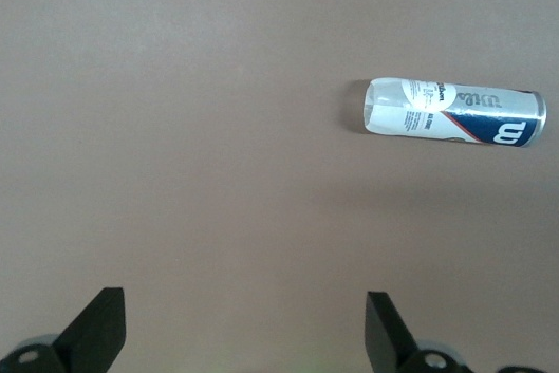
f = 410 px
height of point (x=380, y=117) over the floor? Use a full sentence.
Relative to the floor, the height of point (x=380, y=117) is 7.0 cm.

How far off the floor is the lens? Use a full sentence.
The lens's height over the floor is 59.6 cm.

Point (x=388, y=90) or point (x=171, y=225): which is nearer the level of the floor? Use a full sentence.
The one that's lower is point (x=171, y=225).

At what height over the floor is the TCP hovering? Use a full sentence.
The fingertips are 44.9 cm off the floor.

